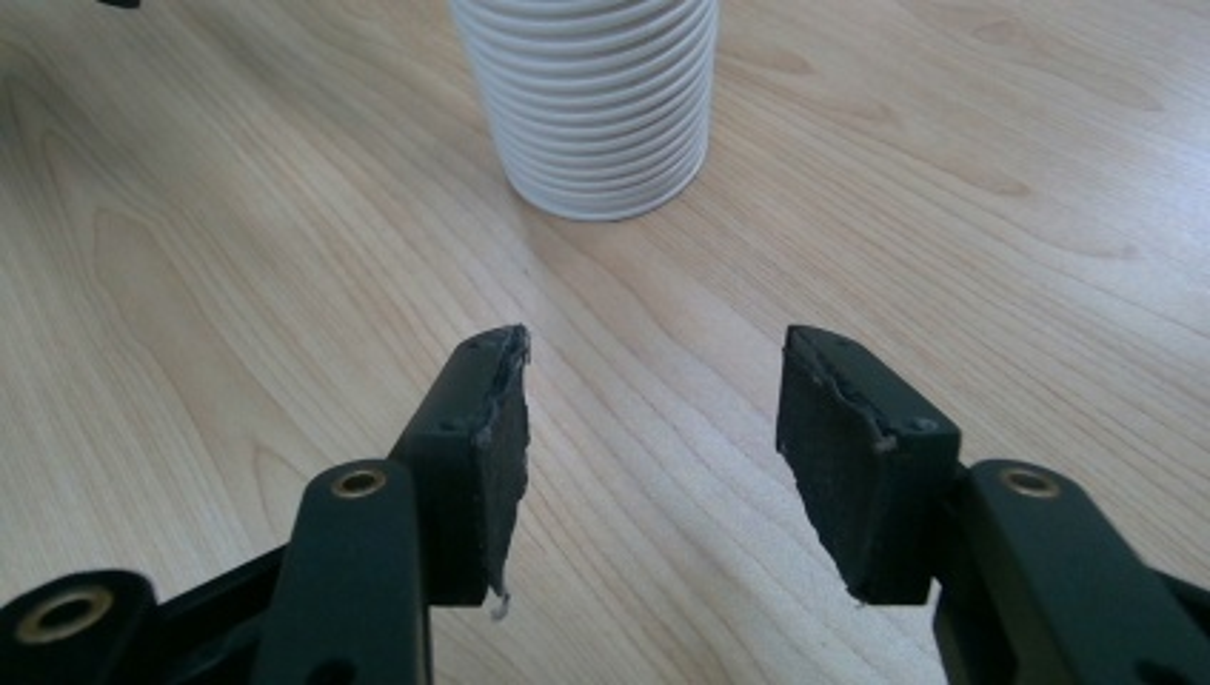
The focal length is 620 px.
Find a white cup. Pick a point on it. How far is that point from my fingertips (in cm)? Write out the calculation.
Where the fingertips would meet: pixel (652, 378), depth: about 11.2 cm
White cup: pixel (595, 67), depth: about 15.0 cm
Ahead = object depth - fingertip depth = 15.0 - 11.2 = 3.8 cm
Right of the fingertips: about -1.1 cm
Down from the fingertips: about -7.3 cm
Straight-line distance = sqrt(ahead^2 + right^2 + down^2) = sqrt(3.8^2 + (-1.1)^2 + (-7.3)^2) = 8.3 cm
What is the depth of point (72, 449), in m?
0.185
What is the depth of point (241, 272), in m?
0.209
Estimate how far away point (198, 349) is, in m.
0.197
